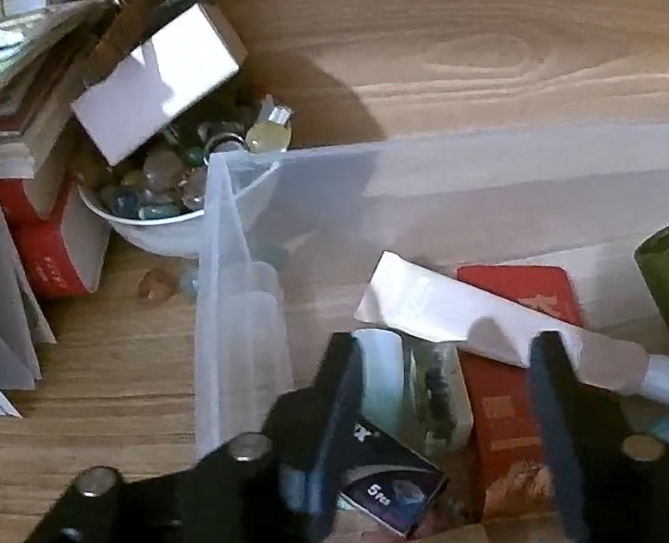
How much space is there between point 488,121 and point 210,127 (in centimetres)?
17.9

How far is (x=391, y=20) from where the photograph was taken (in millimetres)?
265

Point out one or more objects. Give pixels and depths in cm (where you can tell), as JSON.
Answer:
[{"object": "white tube", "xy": [492, 320], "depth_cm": 20.8}, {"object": "blue Max box", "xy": [392, 484], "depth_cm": 16.1}, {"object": "clear plastic bin", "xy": [448, 149]}]

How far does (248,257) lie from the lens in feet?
0.736

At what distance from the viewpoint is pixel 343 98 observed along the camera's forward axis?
0.977ft

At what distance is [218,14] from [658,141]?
0.711 feet

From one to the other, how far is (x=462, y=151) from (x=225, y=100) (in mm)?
123

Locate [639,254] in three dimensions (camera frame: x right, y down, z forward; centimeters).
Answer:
(13.2, -0.5, 20.3)

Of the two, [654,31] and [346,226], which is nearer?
[346,226]

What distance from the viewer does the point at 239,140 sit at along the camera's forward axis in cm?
23.2

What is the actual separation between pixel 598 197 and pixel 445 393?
0.424 feet

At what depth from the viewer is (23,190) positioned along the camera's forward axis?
191mm

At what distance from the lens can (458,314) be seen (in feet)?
0.694

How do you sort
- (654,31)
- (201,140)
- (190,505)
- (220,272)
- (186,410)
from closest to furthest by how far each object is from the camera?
(190,505), (220,272), (186,410), (201,140), (654,31)

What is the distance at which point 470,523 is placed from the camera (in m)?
0.152

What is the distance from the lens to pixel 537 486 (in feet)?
0.491

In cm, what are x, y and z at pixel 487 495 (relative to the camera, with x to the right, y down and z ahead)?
(4.4, 7.1, 15.0)

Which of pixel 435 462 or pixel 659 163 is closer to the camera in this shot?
pixel 435 462
